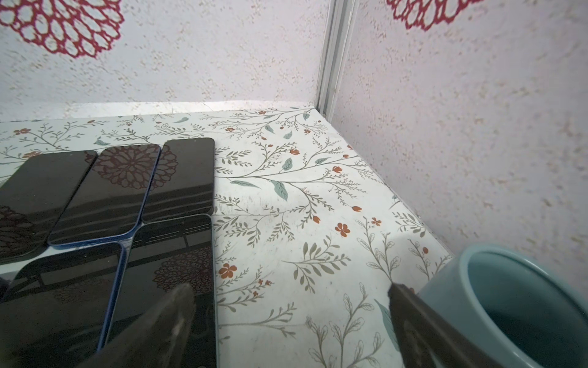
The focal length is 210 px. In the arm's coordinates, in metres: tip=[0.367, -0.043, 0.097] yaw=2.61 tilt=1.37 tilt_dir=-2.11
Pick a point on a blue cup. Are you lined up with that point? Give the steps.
Blue cup: pixel (509, 302)
Spot straight below the gripper: (285, 356)
Error right in the picture ~ 0.166 m
Error up in the picture ~ 0.027 m
Picture right, in the arm's axes = (cos(yaw), sin(yaw)) = (cos(2.61), sin(2.61)) = (-0.862, 0.507)
Picture up, in the arm's axes = (-sin(yaw), cos(yaw)) = (-0.507, -0.862)
Move = error right * picture right + error up * picture up = 0.166 * (-0.862, 0.507) + 0.027 * (-0.507, -0.862) = (-0.157, 0.061) m
New position = tip + move = (0.367, -0.043) + (-0.157, 0.061) = (0.210, 0.018) m
Length of the move = sqrt((-0.157)**2 + 0.061**2) = 0.168 m
Lined up (within 0.02 m)? 0.168 >= 0.02, so no
